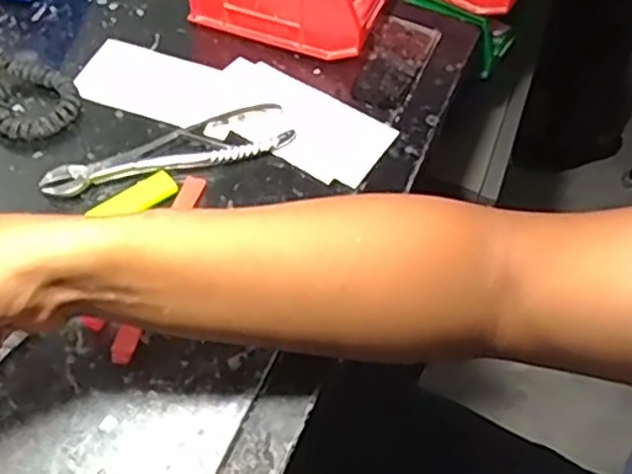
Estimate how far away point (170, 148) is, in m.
0.568
